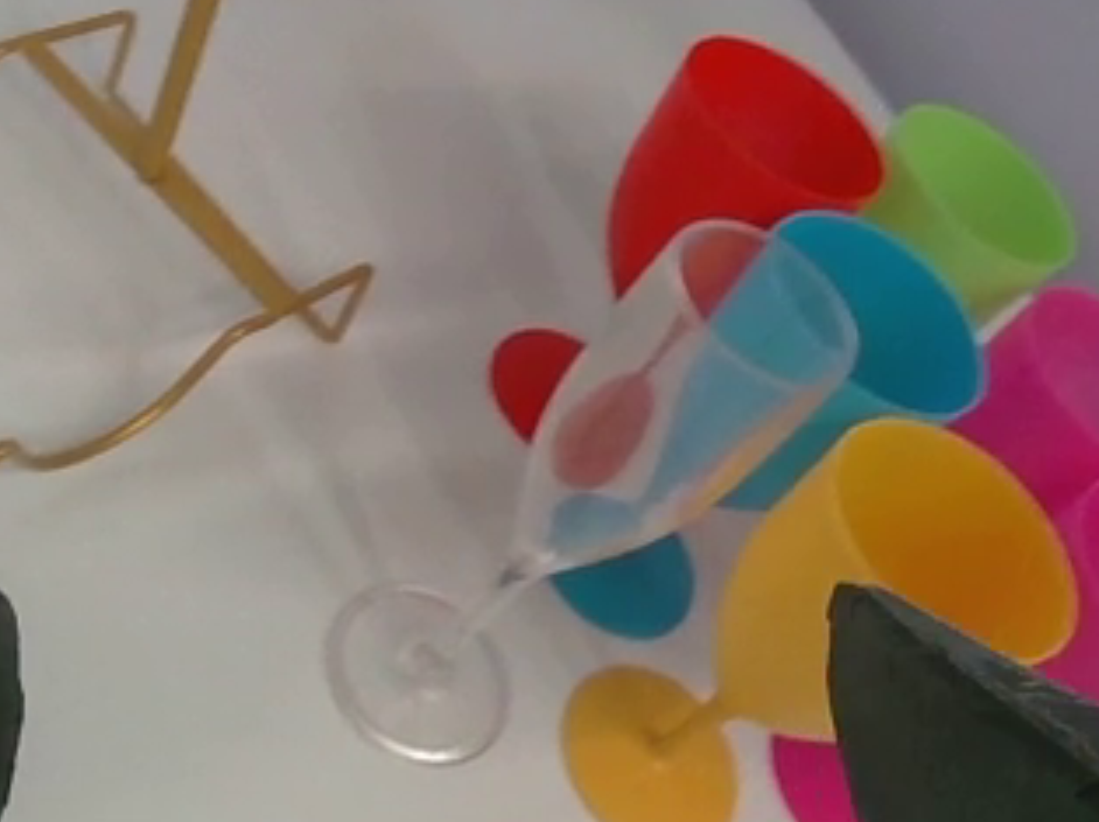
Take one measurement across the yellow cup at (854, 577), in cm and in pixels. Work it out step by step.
Actual span ≈ 10.2 cm
Edges: (720, 627), (1042, 508)
Span in pixels = sqrt((1042 - 720)^2 + (627 - 508)^2) = 343 px
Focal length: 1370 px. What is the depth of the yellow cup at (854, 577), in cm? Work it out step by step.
Depth = focal length * actual span / span in pixels = 1370 * 10.2 / 343 = 40.7 cm
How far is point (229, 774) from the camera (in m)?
0.431
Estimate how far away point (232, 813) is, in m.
0.423
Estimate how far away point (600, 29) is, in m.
0.785
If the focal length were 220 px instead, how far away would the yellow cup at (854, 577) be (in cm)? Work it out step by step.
Depth = focal length * actual span / span in pixels = 220 * 10.2 / 343 = 6.5 cm
